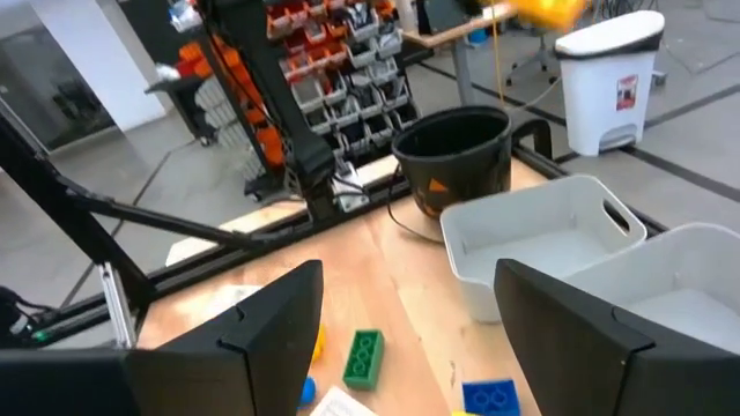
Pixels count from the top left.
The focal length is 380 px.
in this photo, which way does the block at (365, 351) have to slide to end up at the white bin at (605, 53): right or left?
A: right
B: left
A: right
Looking at the white bin at (605, 53), would the block at (365, 351) have to come closer to the camera or go farther from it to end up there?
A: farther
B: closer
A: farther
Is the block at (365, 351) less than 2.2 cm in width?
A: No
B: Yes
A: No
If the white bin at (605, 53) is your reference, is the block at (365, 351) up or down in this image?
A: up
B: down
B: down
